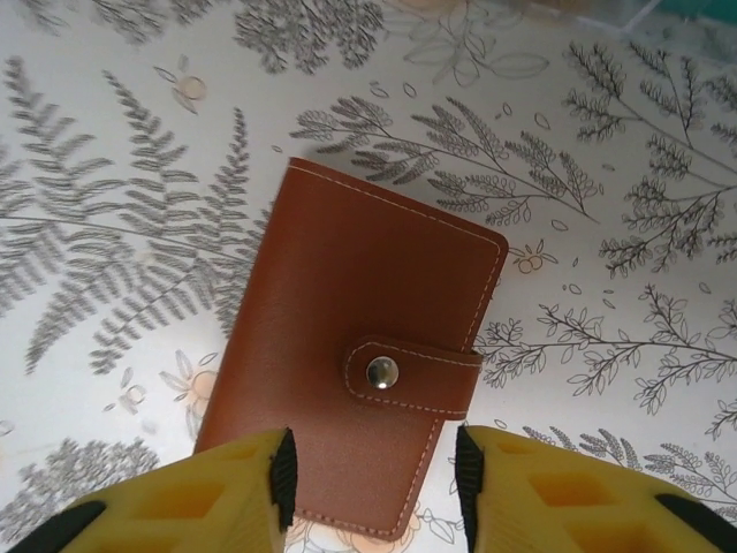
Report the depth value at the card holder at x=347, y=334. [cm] 13.7 cm
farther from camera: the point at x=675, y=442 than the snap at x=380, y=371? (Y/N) Y
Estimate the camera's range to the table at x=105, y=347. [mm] 151 mm
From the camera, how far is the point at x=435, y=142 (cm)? 15.5 cm
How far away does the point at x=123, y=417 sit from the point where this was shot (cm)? 15.3 cm
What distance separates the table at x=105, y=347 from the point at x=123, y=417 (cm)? 2.5 cm
